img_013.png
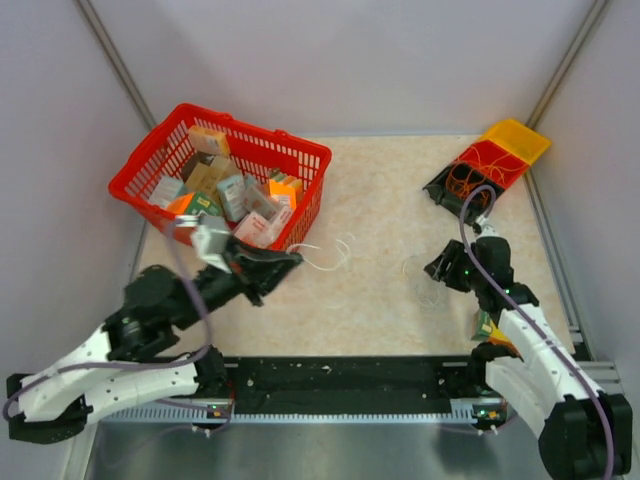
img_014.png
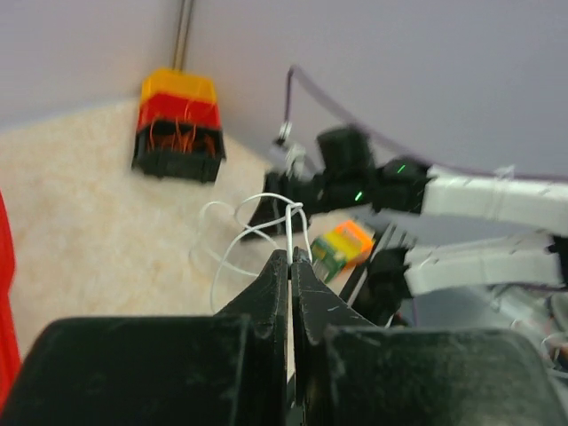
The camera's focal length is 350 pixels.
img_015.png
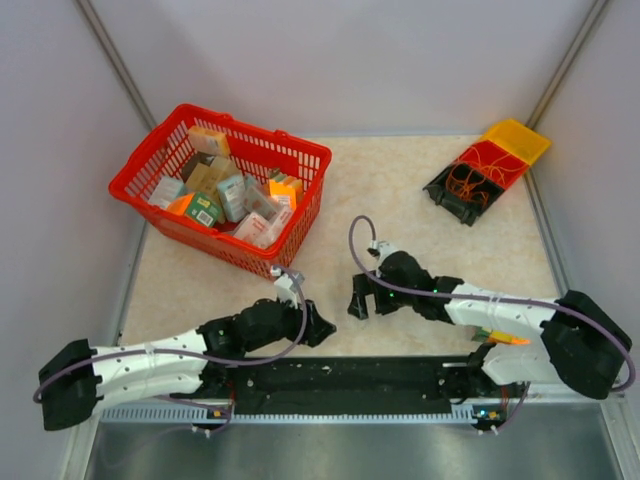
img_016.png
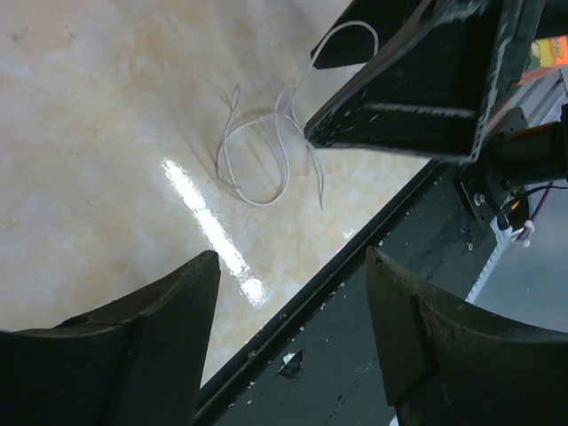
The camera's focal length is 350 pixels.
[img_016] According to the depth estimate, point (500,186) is 39.0 centimeters from the camera.
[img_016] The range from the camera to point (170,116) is 19.6 centimeters.
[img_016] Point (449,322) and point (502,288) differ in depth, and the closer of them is point (449,322).
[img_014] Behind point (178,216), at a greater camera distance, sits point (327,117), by 16.9 centimeters.
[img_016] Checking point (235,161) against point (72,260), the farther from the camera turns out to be point (235,161).
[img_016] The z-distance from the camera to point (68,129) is 16.7 centimeters.
